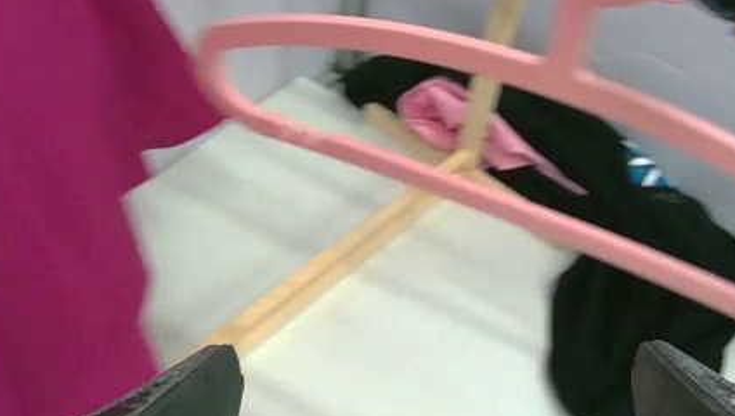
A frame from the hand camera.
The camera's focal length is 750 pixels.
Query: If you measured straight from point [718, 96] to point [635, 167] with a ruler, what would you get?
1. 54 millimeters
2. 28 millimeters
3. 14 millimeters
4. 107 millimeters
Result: 4. 107 millimeters
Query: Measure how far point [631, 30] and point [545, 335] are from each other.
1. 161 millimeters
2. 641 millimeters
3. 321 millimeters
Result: 3. 321 millimeters
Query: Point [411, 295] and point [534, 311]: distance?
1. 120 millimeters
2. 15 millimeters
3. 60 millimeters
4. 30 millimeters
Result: 1. 120 millimeters
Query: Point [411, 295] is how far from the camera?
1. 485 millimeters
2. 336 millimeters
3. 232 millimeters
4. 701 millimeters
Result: 4. 701 millimeters
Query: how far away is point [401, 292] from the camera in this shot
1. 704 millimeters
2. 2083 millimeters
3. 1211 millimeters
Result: 1. 704 millimeters
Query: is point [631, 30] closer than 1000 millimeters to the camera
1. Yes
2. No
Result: 1. Yes
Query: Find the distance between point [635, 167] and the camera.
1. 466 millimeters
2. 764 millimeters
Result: 2. 764 millimeters
